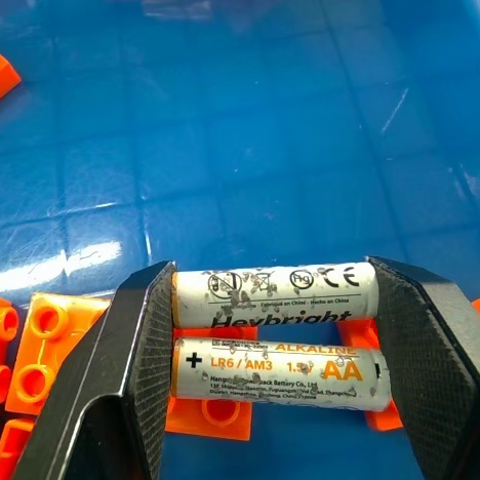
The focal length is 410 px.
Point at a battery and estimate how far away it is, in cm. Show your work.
Position in the image: (330, 376)
Opposite edges: (172, 365), (389, 381)
Size in the image = sqrt((389 - 172)^2 + (381 - 365)^2) = 218 px
Real size ≈ 5.0 cm
Distance from the camera = focal length * real size / size in the image = 410 * 5.0 / 218 = 9.4 cm
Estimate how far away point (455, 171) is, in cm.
13.5
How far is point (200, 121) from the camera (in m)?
0.144
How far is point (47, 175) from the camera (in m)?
0.139
